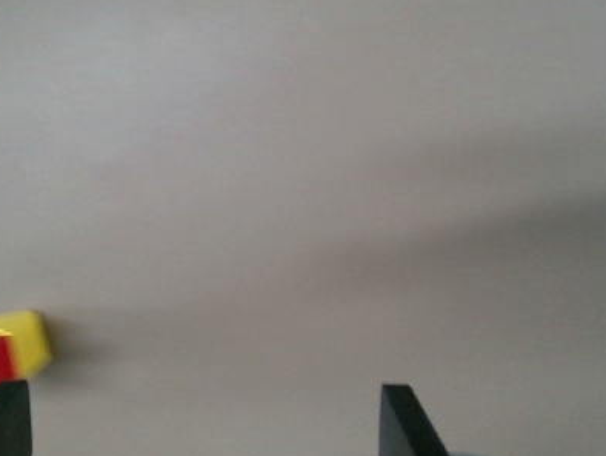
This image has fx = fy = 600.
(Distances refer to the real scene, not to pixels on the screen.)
Point [428, 5] and point [300, 184] are 172 mm apart.
In camera coordinates, point [317, 442] has a depth of 556 mm.
Measured from the camera, point [356, 71] is 470 mm away.
The distance from the camera to point [300, 184] comes out to 497 mm.
The distance from the camera to point [185, 31] comes out to 473 mm.
The distance separating point [356, 71] and point [185, 31] is roughly 143 mm.
The straight-line distance between point [323, 271] and point [376, 17] is 212 mm.
